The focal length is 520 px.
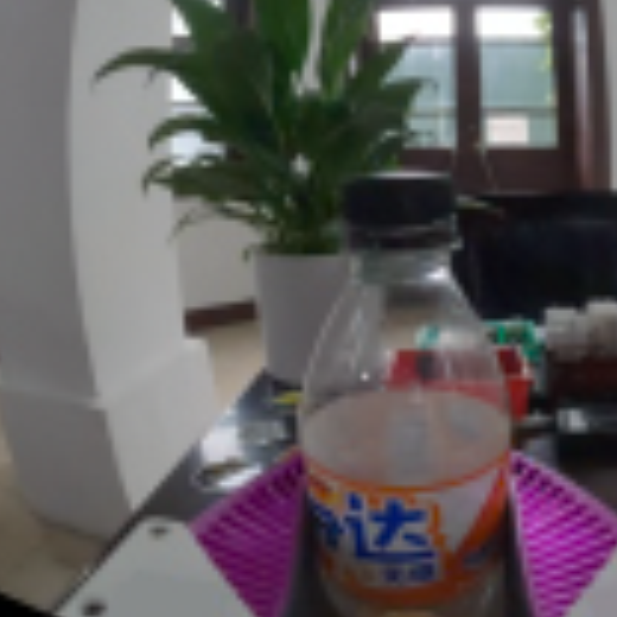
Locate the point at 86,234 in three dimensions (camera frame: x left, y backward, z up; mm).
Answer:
(541, -1154, 159)

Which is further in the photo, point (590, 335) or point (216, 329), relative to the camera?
point (216, 329)

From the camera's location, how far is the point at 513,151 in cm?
335.8

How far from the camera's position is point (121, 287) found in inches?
51.38

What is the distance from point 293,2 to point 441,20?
337.5 cm

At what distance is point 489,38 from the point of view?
10.524ft

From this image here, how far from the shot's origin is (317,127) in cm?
54.9

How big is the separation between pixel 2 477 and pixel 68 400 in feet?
2.515

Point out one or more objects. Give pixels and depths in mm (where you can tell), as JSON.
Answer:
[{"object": "dark wooden doorway", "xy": [477, 32], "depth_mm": 3218}, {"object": "clear plastic bottle", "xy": [406, 418]}]

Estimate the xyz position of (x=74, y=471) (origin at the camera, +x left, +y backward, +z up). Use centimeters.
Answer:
(67.0, -128.8, -46.4)

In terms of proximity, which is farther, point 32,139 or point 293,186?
point 32,139

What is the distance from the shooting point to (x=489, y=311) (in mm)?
1035

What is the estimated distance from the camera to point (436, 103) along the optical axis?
3457 millimetres

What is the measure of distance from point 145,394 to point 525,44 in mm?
3395

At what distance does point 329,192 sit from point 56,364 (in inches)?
38.41

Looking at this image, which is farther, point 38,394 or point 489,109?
point 489,109

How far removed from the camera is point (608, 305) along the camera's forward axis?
551 mm

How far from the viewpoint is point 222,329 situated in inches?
140.50
